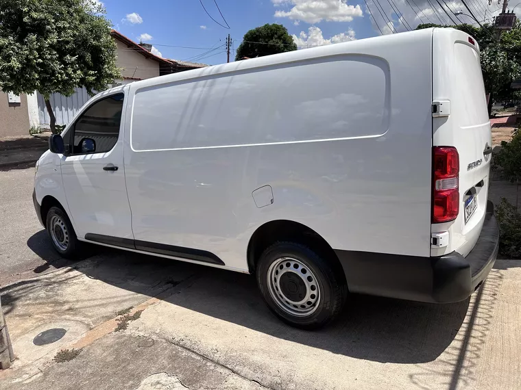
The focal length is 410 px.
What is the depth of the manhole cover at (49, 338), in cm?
348.4
